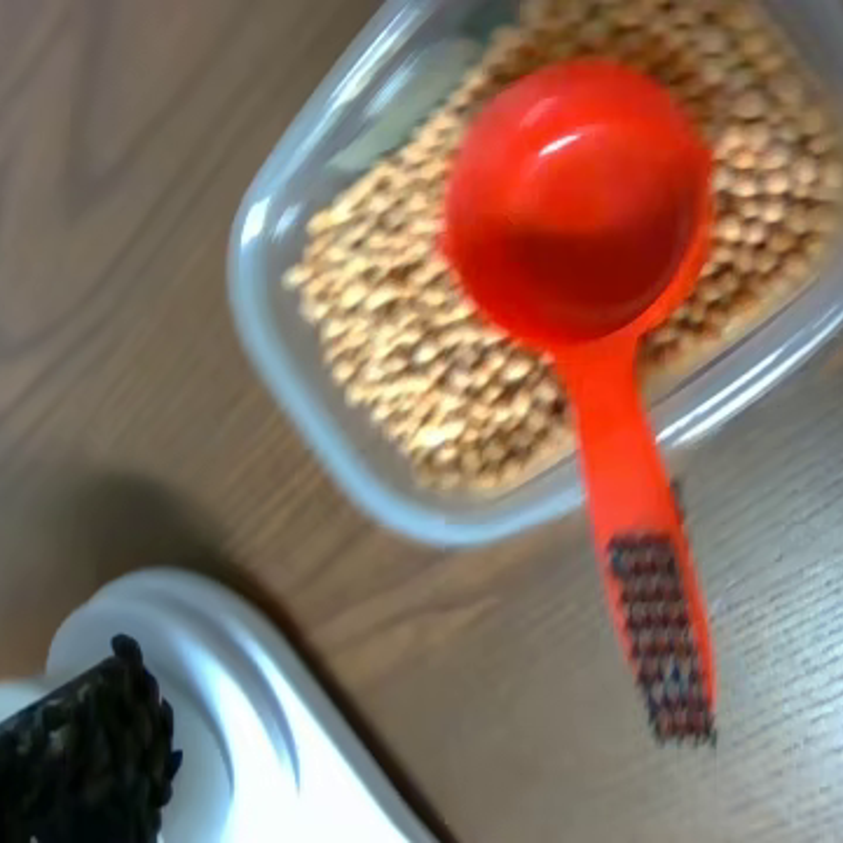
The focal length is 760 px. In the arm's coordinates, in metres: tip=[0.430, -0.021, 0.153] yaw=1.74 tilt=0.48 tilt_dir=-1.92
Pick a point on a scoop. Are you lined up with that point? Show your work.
Scoop: at (579, 183)
Spot straight below the gripper: (668, 508)
Offset right in the image ~ -0.027 m
Offset up in the image ~ 0.072 m
Image right, in the arm's axes = (cos(yaw), sin(yaw)) = (cos(1.74), sin(1.74)) = (-0.168, 0.986)
Image up, in the arm's axes = (-sin(yaw), cos(yaw)) = (-0.986, -0.168)
Move = offset right * image right + offset up * image up = -0.027 * (-0.168, 0.986) + 0.072 * (-0.986, -0.168) = (-0.066, -0.039) m
Target = tip + move = (0.430, -0.021) + (-0.066, -0.039) = (0.364, -0.060) m
Length of the move = sqrt((-0.066)**2 + (-0.039)**2) = 0.077 m
Lined up (within 0.02 m)? 0.077 >= 0.02, so no
